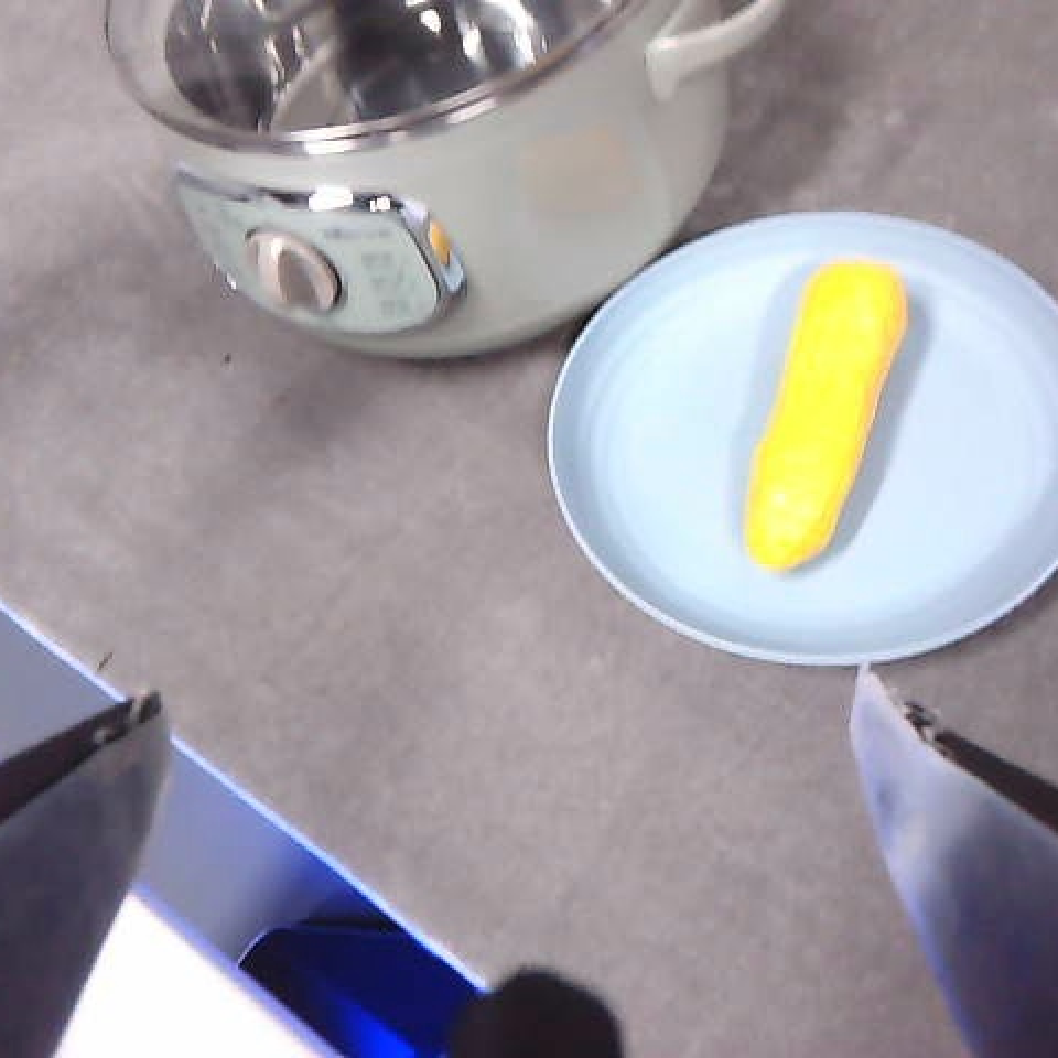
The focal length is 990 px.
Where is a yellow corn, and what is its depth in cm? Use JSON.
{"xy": [847, 331], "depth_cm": 36.6}
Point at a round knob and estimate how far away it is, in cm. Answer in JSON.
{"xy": [298, 276], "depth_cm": 37.9}
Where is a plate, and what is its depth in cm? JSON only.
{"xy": [975, 494], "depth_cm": 36.4}
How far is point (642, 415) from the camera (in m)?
0.410
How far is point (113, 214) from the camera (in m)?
0.553
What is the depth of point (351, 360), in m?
0.467
